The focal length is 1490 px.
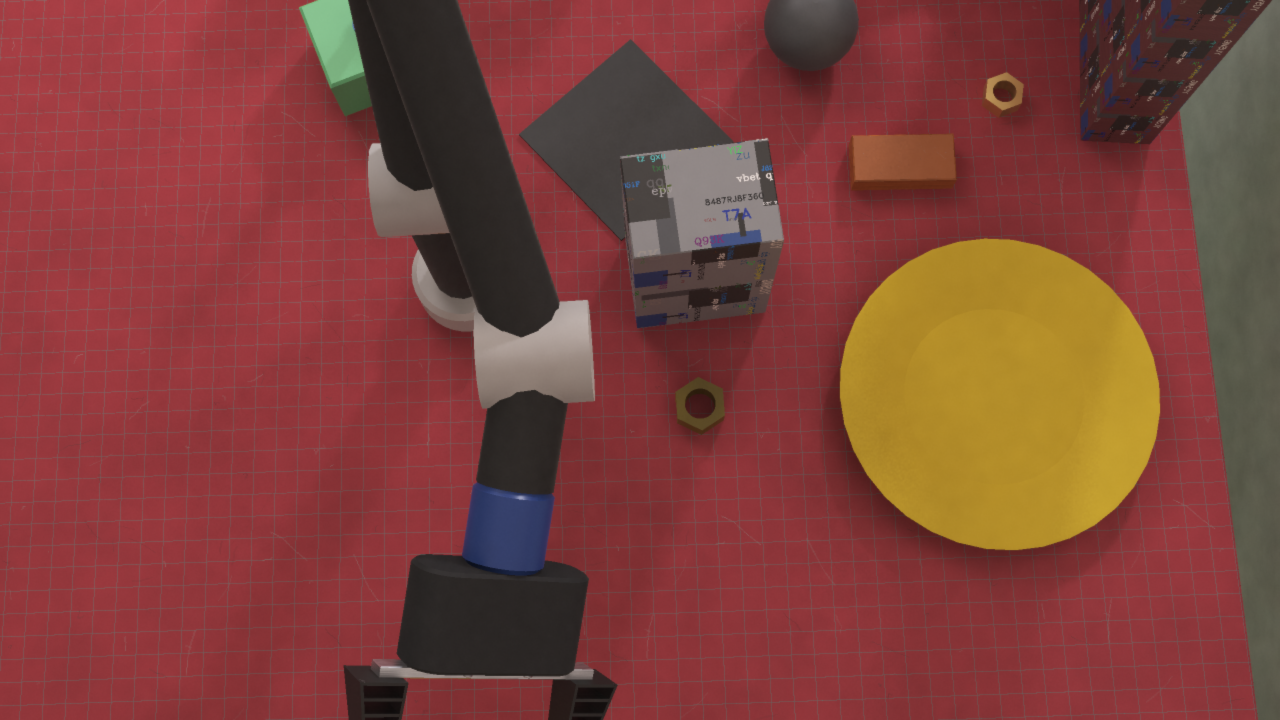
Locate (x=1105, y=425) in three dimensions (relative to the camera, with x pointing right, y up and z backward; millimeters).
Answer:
(315, -44, -1009)

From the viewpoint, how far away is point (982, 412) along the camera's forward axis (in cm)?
101.7

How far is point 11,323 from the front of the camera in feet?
3.427

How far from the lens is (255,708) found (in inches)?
38.59

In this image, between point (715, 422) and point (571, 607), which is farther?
point (715, 422)

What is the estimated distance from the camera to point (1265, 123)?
1420mm

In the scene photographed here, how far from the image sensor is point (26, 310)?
1.047 m

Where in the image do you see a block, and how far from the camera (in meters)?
(902,162), 1.045 meters

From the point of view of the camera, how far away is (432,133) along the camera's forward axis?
0.720 m

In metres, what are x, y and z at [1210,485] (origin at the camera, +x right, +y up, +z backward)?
(0.386, -0.085, -1.008)

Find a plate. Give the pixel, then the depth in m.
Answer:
(999, 394), 1.020 m

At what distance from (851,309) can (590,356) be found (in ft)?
1.092

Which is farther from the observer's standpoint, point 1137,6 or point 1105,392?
point 1105,392

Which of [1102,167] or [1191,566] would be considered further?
[1102,167]

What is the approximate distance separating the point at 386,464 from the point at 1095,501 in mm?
477

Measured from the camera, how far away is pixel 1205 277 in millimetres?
1585

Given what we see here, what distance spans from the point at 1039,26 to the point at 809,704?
1.692ft

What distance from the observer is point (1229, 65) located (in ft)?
4.923

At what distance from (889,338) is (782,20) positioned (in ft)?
0.761
